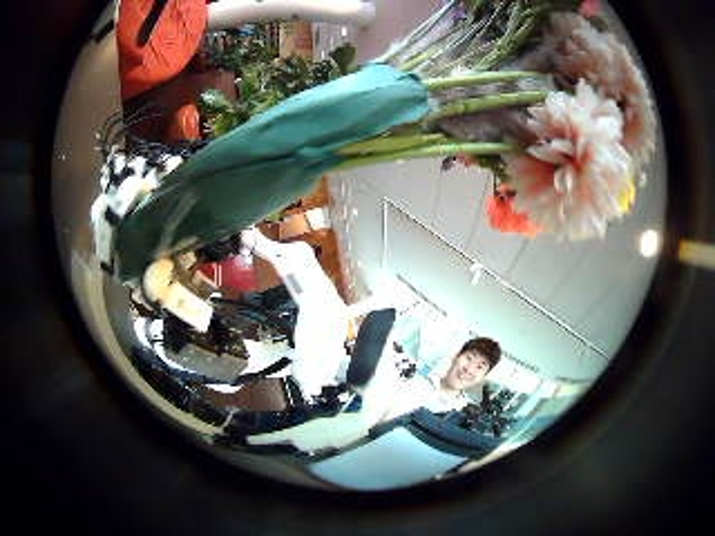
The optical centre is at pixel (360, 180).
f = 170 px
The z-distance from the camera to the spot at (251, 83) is 810 mm.
